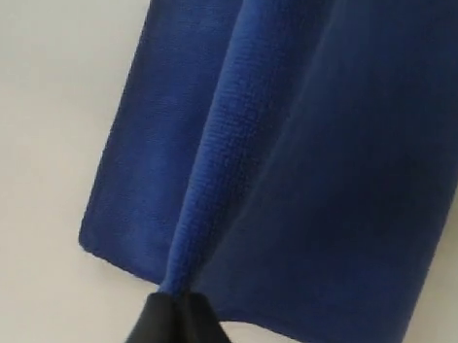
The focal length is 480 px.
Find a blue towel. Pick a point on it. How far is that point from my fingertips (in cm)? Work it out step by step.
Where the fingertips would meet: at (176, 328), depth ≈ 12.0 cm
Blue towel: at (334, 218), depth ≈ 22.1 cm
Ahead = object depth - fingertip depth = 22.1 - 12.0 = 10.1 cm
Right of the fingertips ≈ 7.4 cm
Down from the fingertips ≈ -2.4 cm
Total distance = √(ahead² + right² + down²) = √(10.1² + 7.4² + (-2.4)²) = 12.7 cm
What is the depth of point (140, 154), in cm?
27.4
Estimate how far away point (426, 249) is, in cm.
21.8
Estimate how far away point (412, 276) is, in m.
0.217
